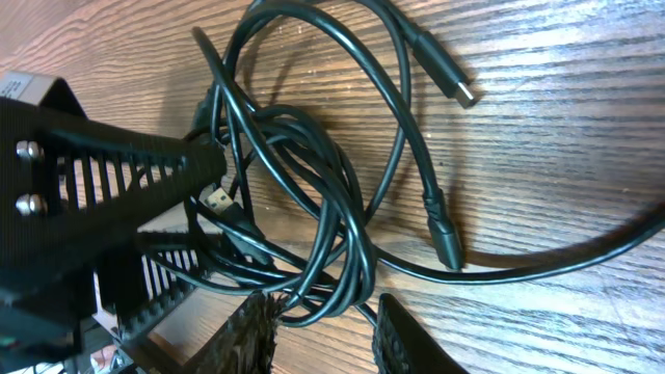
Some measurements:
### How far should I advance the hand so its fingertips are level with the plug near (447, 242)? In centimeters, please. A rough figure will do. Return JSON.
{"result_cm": 4}

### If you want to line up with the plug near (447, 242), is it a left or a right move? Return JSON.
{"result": "right"}

